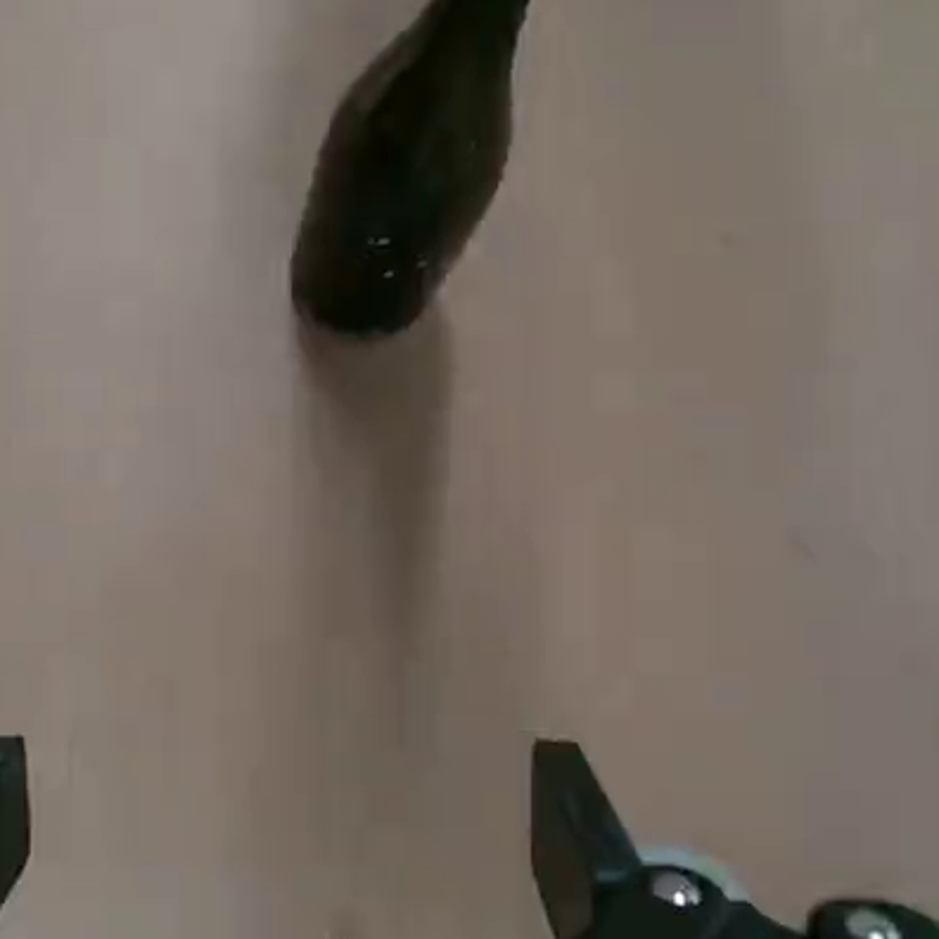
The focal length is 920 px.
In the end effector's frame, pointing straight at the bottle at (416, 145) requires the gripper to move up.
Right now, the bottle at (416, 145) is 30.2 cm from the gripper tips.
